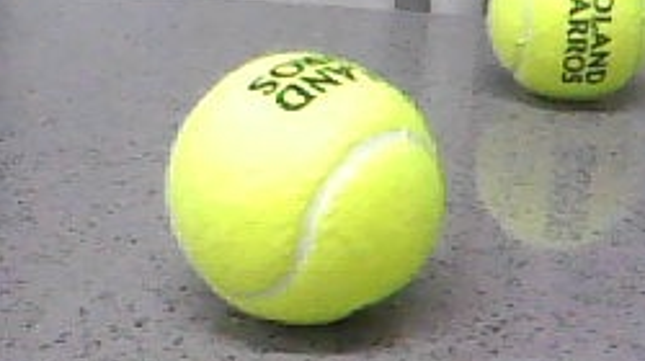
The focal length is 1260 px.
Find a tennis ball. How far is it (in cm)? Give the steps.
Location: (305, 184)
Edges: (178, 243), (427, 129)
Span in pixels = √((427 - 178)² + (243 - 129)²) = 274 px
Physical span ≈ 6.6 cm
Depth = focal length · physical span / span in pixels = 1260 · 6.6 / 274 = 30.4 cm
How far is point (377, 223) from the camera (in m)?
0.297
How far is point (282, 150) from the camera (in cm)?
28.7
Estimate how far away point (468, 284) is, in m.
0.355
